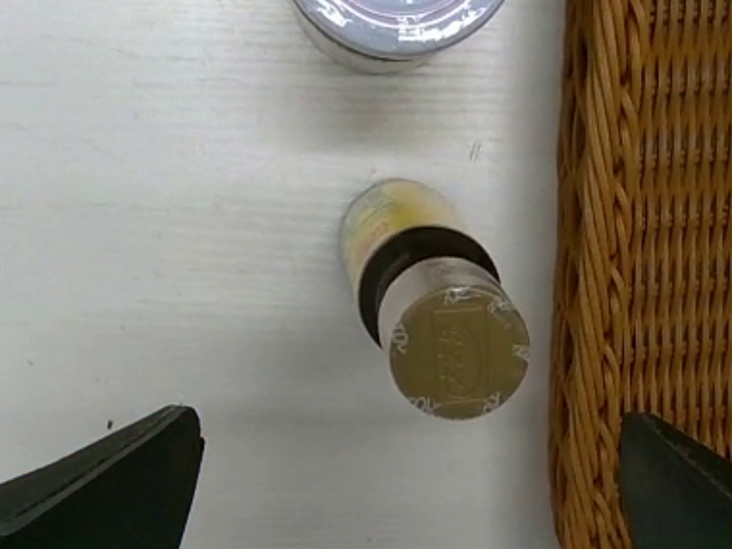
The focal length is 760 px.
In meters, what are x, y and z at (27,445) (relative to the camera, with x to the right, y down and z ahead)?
(-0.133, 0.068, 0.303)

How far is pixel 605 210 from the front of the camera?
0.231 m

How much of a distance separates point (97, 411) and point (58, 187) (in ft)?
0.283

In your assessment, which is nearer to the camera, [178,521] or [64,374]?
[178,521]

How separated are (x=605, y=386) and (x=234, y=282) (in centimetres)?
14.2

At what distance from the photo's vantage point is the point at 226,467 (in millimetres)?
309

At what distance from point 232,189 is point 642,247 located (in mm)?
158

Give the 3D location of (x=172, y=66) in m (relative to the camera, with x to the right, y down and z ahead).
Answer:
(-0.067, -0.072, 0.277)

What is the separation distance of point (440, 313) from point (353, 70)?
159 millimetres

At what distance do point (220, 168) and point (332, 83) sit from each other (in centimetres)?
5.1

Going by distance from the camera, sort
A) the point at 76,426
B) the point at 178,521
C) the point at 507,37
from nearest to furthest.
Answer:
the point at 178,521 < the point at 507,37 < the point at 76,426

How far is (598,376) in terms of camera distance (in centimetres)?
24.2

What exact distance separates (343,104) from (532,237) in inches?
3.44

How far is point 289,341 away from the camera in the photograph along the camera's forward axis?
299 mm

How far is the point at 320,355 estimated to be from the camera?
0.986ft

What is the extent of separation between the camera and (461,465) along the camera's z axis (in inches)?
12.30

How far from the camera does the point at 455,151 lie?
0.941 ft

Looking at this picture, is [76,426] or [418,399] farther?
[76,426]

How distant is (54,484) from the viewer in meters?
0.104

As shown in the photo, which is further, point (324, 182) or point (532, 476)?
point (532, 476)

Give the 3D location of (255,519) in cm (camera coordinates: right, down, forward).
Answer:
(-4.6, 10.3, 31.4)

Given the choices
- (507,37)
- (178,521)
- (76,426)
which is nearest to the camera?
(178,521)

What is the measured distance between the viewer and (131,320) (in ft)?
0.967
